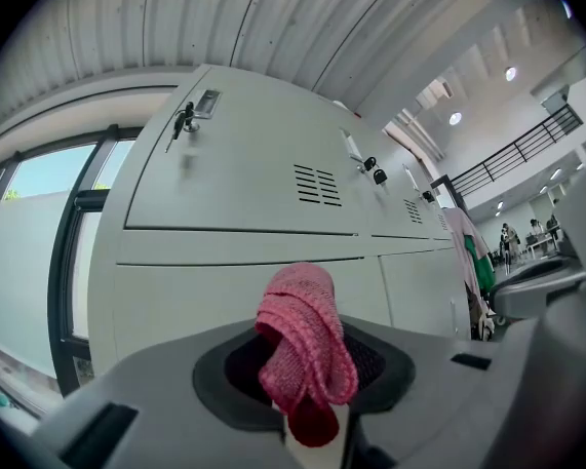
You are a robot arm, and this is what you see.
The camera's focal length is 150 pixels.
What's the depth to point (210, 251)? 4.8 inches.
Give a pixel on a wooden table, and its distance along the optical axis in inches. No wooden table visible.
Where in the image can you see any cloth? (305, 349)
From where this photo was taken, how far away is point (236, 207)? 5.8 inches.
